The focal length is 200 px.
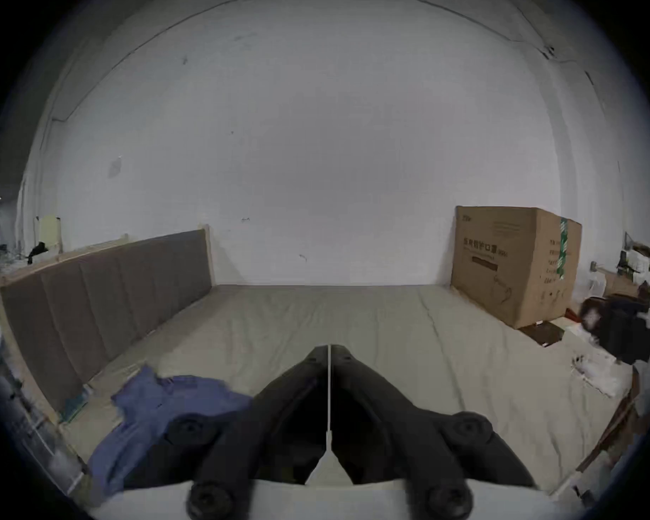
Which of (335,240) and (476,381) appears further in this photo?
(335,240)

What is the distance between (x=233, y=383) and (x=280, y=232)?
82.8cm

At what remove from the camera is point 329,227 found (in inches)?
42.68

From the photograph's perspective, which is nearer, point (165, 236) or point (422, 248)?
point (165, 236)

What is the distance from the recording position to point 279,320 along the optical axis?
0.744 m

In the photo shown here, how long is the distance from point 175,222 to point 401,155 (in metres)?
1.455

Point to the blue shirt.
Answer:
(160, 402)

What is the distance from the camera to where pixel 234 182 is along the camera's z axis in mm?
1038

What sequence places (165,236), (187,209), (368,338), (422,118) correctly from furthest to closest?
(187,209), (422,118), (165,236), (368,338)

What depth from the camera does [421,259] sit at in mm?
1106

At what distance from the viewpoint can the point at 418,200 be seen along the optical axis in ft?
3.398

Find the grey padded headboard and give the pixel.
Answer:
(108, 295)

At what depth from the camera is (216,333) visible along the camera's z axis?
63.0 cm

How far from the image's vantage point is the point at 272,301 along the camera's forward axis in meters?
0.915

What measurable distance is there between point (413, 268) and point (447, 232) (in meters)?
0.309

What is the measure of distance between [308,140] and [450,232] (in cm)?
98.4

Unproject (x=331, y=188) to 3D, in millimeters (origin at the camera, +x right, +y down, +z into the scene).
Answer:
(34, -382, 1040)

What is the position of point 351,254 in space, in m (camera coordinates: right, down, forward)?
(0.149, -0.033, 1.111)

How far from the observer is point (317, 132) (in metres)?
0.967
